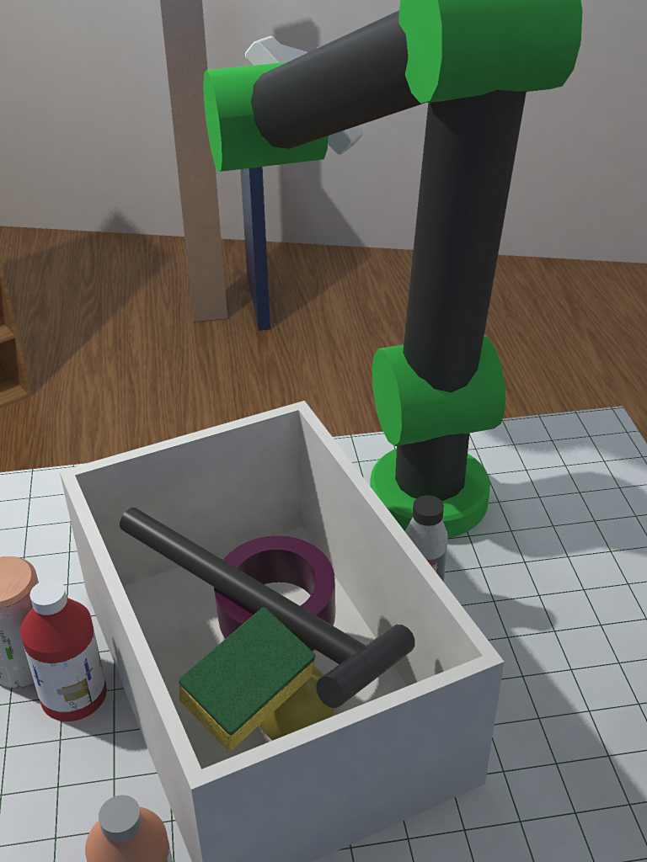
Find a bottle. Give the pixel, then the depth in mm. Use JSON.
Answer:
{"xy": [62, 654], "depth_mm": 910}

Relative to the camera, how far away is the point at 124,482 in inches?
40.09

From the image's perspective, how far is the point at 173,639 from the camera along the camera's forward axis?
104.1 centimetres

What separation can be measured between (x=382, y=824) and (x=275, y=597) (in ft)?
0.70

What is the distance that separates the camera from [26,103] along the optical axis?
348.0cm

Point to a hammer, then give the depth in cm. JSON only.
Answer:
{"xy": [291, 615], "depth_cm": 87.9}

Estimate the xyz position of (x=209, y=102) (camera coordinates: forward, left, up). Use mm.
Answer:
(1088, 121, 349)

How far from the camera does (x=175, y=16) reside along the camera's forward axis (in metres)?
2.68

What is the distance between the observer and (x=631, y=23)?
3.06 m

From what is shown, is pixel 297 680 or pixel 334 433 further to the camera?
pixel 334 433

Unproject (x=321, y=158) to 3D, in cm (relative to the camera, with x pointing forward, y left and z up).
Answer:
(111.0, 0.2, 29.5)

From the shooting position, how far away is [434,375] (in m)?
1.04

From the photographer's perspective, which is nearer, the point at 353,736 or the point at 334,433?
the point at 353,736

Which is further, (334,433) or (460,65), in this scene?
(334,433)

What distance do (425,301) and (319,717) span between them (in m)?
0.40

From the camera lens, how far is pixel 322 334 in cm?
320.4

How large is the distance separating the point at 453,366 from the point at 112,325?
2384mm

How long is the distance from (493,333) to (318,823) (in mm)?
2511

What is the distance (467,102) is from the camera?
0.83 meters
